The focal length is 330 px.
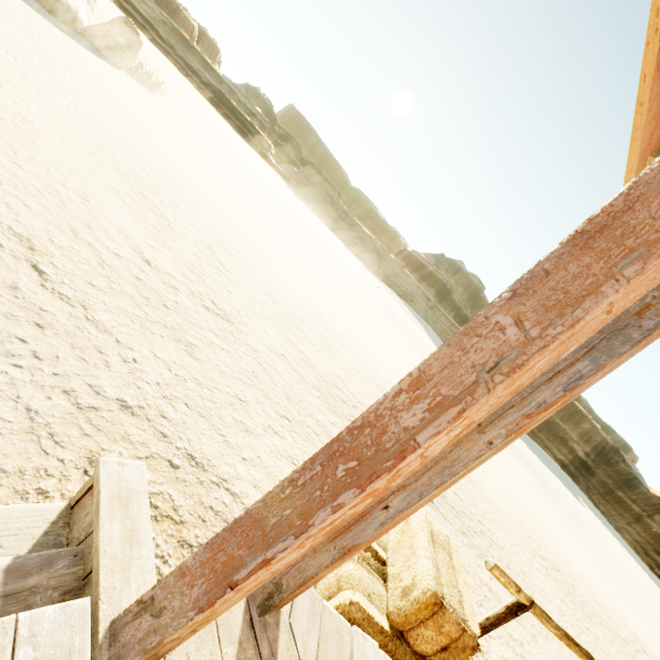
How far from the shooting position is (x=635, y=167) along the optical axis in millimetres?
1451

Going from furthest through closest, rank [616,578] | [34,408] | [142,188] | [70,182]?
[616,578], [142,188], [70,182], [34,408]

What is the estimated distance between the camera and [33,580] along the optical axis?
1.29 metres

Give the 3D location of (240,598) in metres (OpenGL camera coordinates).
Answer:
(-0.31, -0.93, -1.14)

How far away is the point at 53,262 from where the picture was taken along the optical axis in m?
3.02

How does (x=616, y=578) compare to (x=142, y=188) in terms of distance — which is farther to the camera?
(x=616, y=578)

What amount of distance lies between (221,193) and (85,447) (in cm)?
1121

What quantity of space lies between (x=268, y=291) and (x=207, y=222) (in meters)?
2.23

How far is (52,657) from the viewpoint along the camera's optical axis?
109cm

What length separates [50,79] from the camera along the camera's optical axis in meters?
6.51

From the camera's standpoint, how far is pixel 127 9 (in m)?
79.2

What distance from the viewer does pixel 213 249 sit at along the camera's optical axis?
22.0 feet

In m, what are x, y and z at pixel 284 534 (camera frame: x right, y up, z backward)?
(-0.13, -0.60, -0.97)

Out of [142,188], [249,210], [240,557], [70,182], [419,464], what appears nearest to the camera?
[419,464]

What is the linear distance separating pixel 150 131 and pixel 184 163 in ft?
3.99

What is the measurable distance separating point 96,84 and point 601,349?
12.9m

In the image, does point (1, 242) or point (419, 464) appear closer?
point (419, 464)

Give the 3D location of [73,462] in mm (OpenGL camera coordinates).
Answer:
(-1529, -791, -1969)

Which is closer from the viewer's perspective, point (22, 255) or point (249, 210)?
point (22, 255)

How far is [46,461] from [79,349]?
983mm

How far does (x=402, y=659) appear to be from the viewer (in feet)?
7.47

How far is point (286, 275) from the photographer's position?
32.8 ft

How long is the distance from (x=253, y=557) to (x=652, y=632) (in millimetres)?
23144
